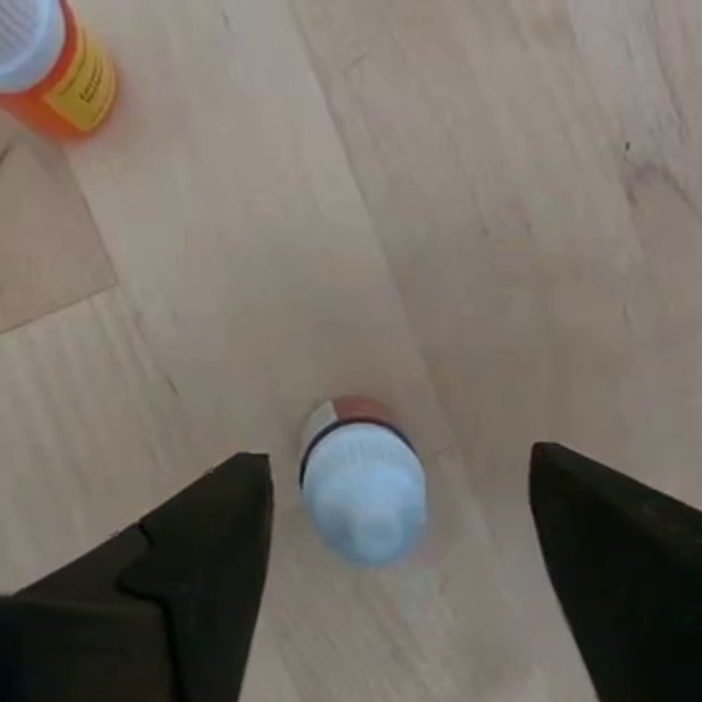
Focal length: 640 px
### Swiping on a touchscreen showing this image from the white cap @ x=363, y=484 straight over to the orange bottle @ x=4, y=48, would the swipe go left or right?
Left

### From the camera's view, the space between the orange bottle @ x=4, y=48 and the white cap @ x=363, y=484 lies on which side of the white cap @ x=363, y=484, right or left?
Left

